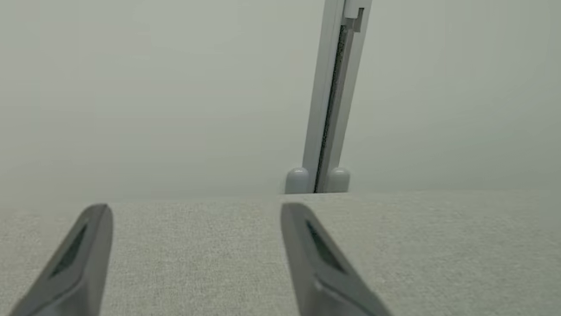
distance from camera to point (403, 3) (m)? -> 0.701
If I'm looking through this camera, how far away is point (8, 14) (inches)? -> 22.1
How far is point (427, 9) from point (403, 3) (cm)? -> 4.1
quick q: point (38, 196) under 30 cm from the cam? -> nope
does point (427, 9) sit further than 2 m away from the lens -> nope
